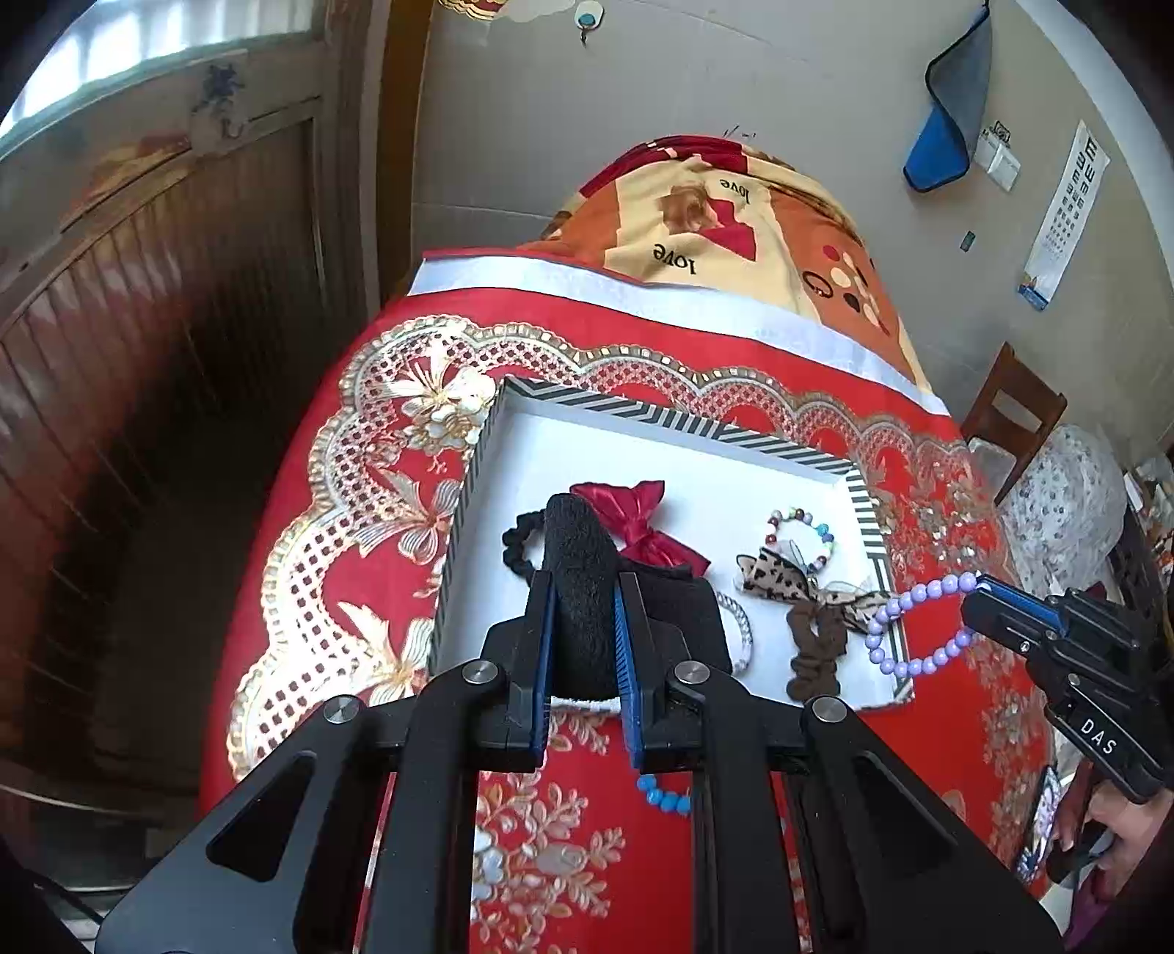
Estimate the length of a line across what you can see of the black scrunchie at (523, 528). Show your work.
Physical size ≈ 3.9 cm
Opposite edges: (515, 573), (526, 513)
Apparent size = sqrt((526 - 515)^2 + (573 - 513)^2) = 61 px
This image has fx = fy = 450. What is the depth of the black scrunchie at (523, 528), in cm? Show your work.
Distance = focal length * physical size / apparent size = 450 * 3.9 / 61 = 28.8 cm
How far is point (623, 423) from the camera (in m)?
0.36
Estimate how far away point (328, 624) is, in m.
0.23
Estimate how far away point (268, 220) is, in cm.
31.7
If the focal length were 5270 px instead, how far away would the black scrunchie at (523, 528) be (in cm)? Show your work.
Distance = focal length * physical size / apparent size = 5270 * 3.9 / 61 = 336.9 cm
